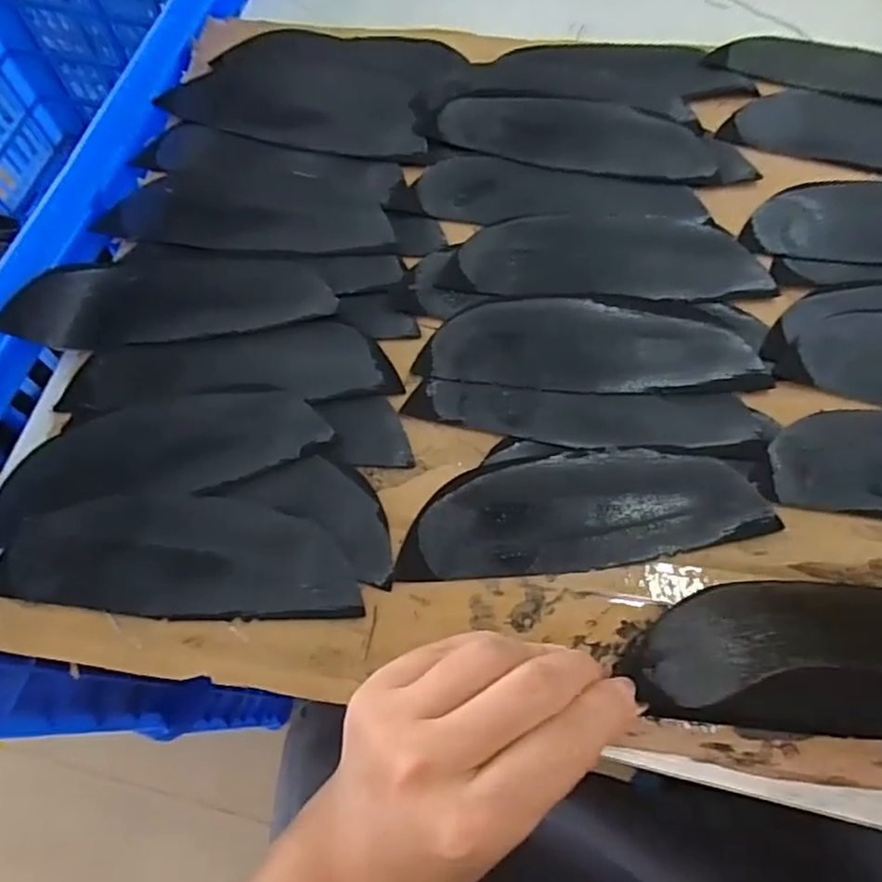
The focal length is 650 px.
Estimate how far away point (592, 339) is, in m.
0.285
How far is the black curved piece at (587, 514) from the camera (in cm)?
26.4
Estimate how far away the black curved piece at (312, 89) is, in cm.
35.1
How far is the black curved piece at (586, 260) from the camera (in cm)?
30.5
